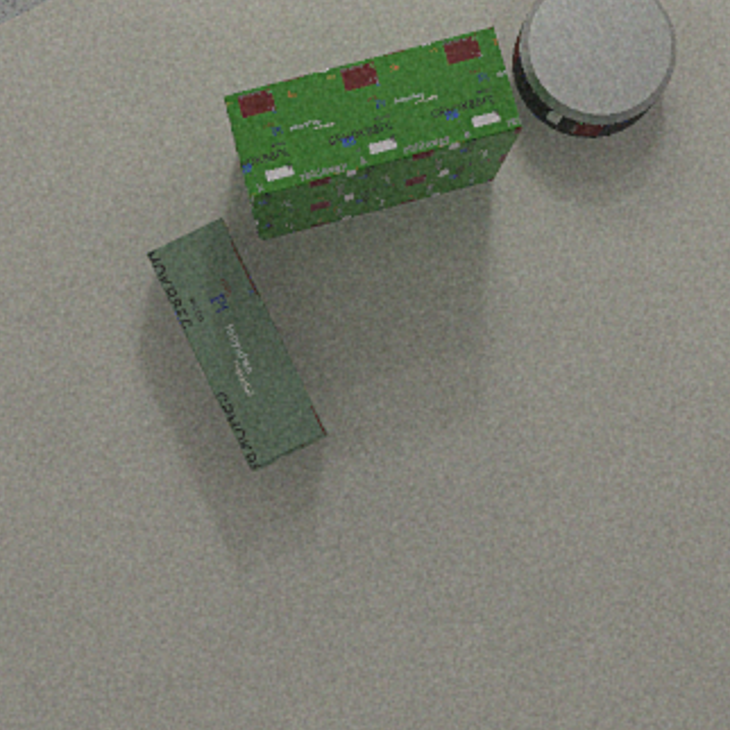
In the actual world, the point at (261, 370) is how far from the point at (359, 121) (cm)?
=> About 14 centimetres
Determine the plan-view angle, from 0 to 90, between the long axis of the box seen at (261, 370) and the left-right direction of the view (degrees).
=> About 64 degrees
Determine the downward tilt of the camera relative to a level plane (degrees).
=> About 84 degrees
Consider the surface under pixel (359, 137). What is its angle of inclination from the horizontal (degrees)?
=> About 0 degrees
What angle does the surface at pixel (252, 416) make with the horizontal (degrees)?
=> About 0 degrees
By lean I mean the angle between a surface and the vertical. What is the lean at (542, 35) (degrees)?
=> About 89 degrees
